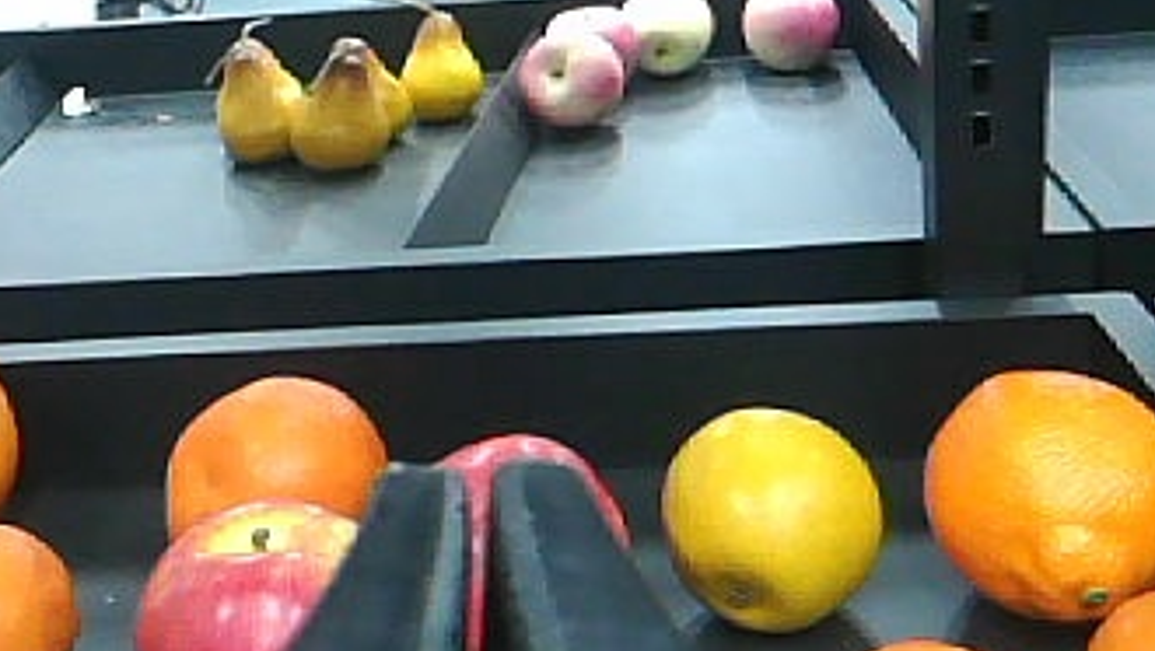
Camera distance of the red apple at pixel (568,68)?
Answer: Around 135.8 centimeters.
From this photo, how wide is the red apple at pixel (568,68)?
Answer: Somewhere near 7.7 centimeters.
